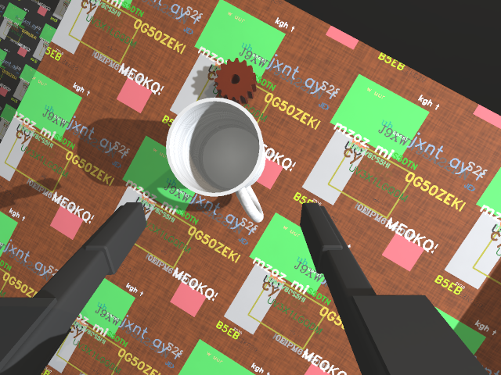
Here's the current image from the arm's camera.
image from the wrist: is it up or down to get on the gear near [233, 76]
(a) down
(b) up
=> (b)
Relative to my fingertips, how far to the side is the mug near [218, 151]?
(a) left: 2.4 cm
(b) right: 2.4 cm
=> (a)
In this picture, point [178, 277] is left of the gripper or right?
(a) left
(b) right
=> (a)
